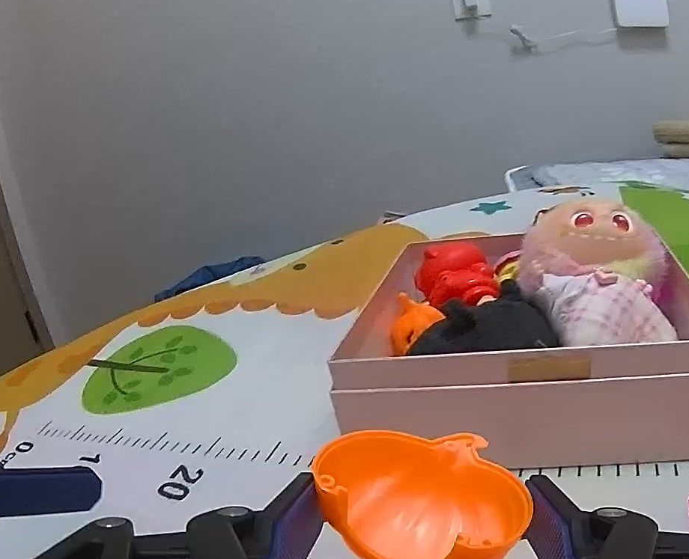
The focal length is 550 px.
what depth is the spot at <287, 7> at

1.27 meters

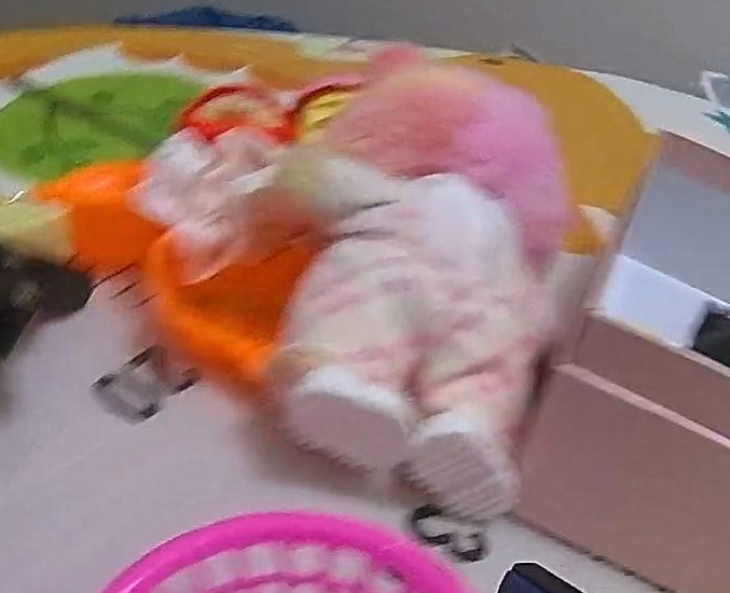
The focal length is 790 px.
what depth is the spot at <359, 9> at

1.28 meters

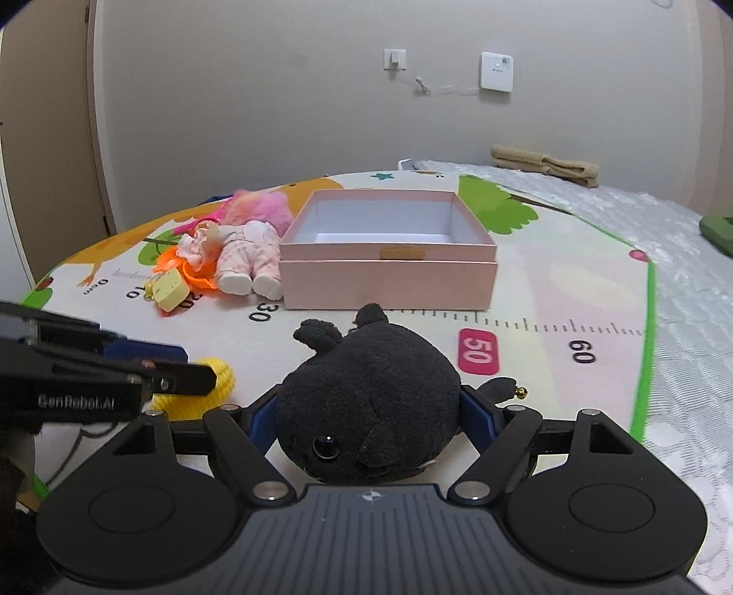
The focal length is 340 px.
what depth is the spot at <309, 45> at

1.03 meters

